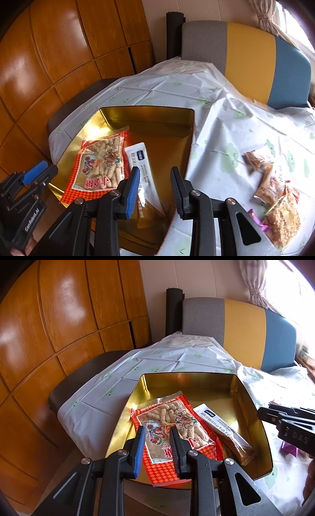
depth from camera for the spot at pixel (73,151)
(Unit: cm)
Roughly 26.6 cm.
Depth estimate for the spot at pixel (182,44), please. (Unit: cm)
75.4 cm or so.
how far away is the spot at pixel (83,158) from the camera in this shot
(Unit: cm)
It's 25.3 cm away.
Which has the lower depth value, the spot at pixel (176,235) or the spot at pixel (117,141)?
The spot at pixel (176,235) is closer.
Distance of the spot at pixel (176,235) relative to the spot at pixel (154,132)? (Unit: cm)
roughly 22.8 cm
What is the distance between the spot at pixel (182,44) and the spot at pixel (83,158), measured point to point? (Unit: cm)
Looks like 103.2 cm.
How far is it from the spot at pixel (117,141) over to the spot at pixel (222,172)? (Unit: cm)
I get 23.7 cm.
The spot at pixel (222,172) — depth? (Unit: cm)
Around 19.4 cm.
